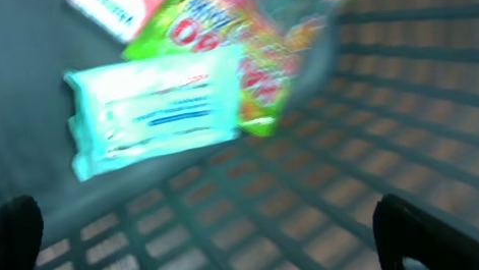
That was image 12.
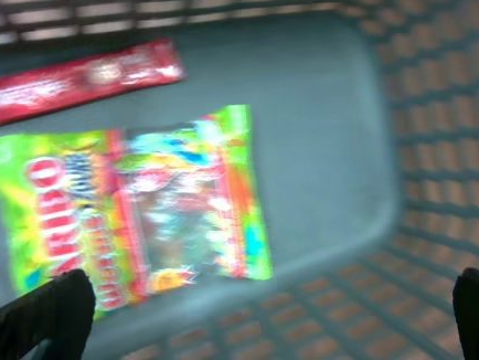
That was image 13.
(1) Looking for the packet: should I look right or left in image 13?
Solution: Left
